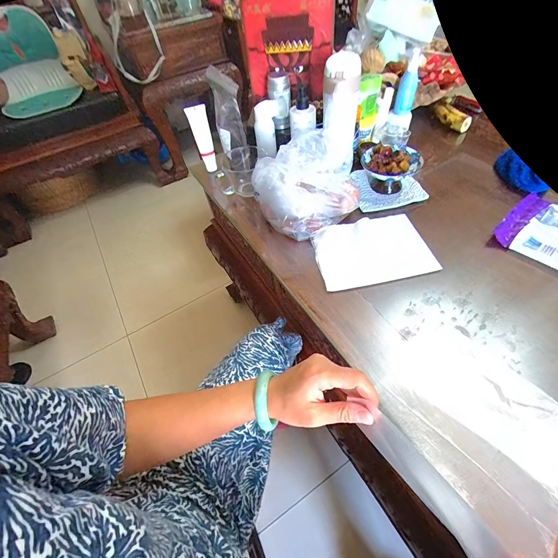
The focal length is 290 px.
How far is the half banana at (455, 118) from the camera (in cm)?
74.6
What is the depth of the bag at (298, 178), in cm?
54.7
